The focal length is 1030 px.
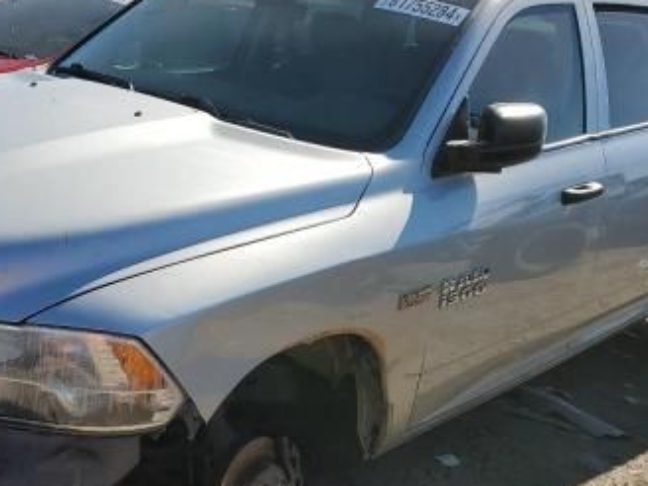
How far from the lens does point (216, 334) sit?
2565 millimetres

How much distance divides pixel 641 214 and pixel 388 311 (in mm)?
1786

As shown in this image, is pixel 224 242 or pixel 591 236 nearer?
pixel 224 242

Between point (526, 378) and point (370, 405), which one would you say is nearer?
point (370, 405)

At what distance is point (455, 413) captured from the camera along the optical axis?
3768 mm

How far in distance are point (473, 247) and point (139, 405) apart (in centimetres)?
135

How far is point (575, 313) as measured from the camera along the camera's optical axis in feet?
13.8

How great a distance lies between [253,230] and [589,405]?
2.90 meters

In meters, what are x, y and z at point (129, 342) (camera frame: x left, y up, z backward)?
(0.46, -0.24, -2.41)

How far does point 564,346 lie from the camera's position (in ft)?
14.1

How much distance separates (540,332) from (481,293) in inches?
24.4

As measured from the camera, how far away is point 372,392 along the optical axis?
3.24 meters

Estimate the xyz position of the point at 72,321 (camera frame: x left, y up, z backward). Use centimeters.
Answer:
(59, -18, -239)

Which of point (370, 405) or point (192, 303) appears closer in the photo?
point (192, 303)

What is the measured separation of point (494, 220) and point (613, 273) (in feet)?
3.60

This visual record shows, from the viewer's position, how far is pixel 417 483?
4007 millimetres

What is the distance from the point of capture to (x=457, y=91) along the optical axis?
135 inches

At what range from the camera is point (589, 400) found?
5.19 metres

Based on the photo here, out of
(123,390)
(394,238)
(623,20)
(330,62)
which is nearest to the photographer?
(123,390)

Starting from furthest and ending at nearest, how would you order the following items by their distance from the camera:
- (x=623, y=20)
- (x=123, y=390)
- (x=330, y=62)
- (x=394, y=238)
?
1. (x=623, y=20)
2. (x=330, y=62)
3. (x=394, y=238)
4. (x=123, y=390)

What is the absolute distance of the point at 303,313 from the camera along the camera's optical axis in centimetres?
279

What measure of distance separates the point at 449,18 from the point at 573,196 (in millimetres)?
812

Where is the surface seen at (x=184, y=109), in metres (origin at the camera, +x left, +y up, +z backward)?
(0.47, 0.45, -3.48)
